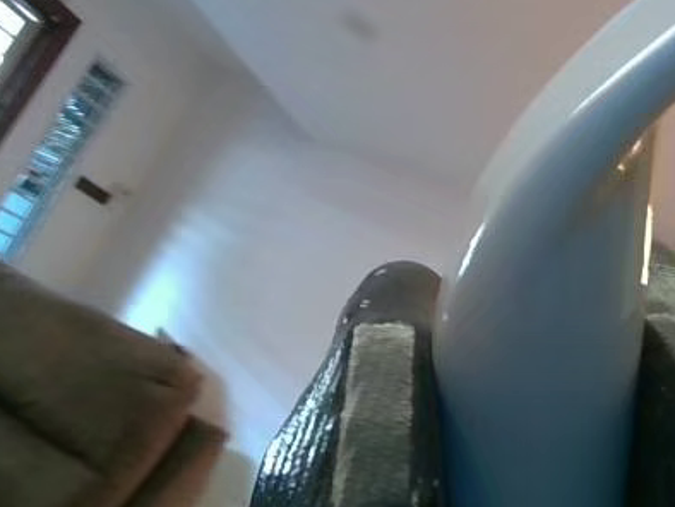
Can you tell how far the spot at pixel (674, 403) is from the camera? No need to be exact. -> ~54 mm
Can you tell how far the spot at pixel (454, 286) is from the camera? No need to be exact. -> ~64 mm
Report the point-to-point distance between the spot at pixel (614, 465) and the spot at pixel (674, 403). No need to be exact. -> ~13 mm
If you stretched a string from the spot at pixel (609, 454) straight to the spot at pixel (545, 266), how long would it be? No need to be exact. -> ~20 mm
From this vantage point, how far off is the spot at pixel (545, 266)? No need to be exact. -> ~61 mm
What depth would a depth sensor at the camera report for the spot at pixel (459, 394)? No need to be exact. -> ~65 mm
